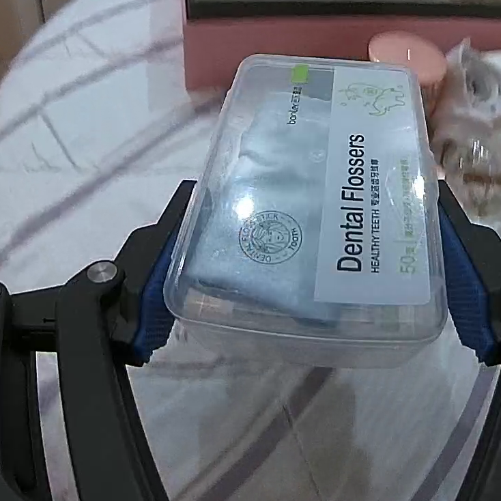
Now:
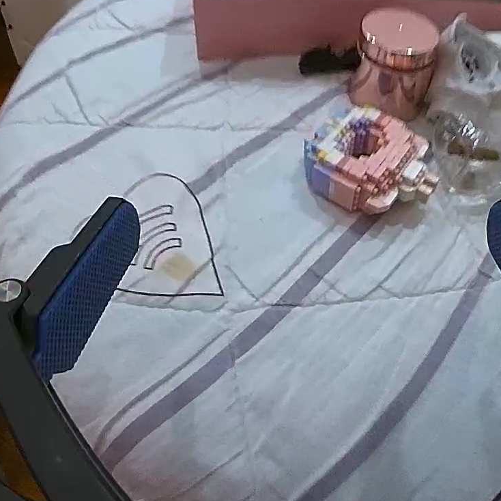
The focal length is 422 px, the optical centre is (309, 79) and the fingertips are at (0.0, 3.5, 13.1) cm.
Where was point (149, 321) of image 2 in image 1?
[192, 396]
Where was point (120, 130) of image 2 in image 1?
[114, 178]
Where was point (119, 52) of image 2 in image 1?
[99, 84]
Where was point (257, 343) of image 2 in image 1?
[310, 403]
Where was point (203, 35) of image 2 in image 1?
[194, 65]
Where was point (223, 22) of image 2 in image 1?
[216, 51]
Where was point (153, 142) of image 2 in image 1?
[154, 191]
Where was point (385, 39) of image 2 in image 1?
[394, 66]
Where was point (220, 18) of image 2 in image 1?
[213, 47]
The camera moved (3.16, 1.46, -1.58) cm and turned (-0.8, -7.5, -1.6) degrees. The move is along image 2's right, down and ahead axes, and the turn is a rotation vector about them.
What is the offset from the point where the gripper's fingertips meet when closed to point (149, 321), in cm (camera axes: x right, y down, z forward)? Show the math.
Same point in image 1: (192, 396)
Lens distortion: large, but it mostly cancels out here
Without the rotation = (192, 396) rotated by (0.8, 7.5, 1.6) degrees = (242, 376)
Disparity in x = 242 - 149 = 93 px
Pixels from centre = 242 - 309 = -67 px
Depth = (focal length · move right - pixels from centre · move ahead) / disparity = (422 · 3.16 - (-67) · (-1.58)) / 93 = (1333.52 - 105.86) / 93 = 1227.66 / 93 = 13.2 cm
Right of the camera ≈ -6.0 cm
Down from the camera ≈ 9.2 cm
From the fingertips = (right, down, depth) - fingertips = (-6.0, 9.2, 13.2) - (0.0, 3.5, 13.1) = (-6.0, 5.7, 0.1) cm
Between the fingers? no
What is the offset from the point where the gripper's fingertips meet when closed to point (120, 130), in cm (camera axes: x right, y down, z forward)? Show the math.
Same point in image 1: (114, 178)
Lens distortion: large, but it mostly cancels out here
Without the rotation = (114, 178) rotated by (0.8, 7.5, 1.6) degrees = (176, 163)
Disparity in x = 176 - 120 = 56 px
Pixels from centre = 176 - 309 = -133 px
Depth = (focal length · move right - pixels from centre · move ahead) / disparity = (422 · 3.16 - (-133) · (-1.58)) / 56 = (1333.52 - 210.14) / 56 = 1123.38 / 56 = 20.1 cm
Right of the camera ≈ -9.7 cm
Down from the camera ≈ 2.6 cm
From the fingertips = (right, down, depth) - fingertips = (-9.7, 2.6, 20.1) - (0.0, 3.5, 13.1) = (-9.7, -0.9, 7.0) cm
Between the fingers? no
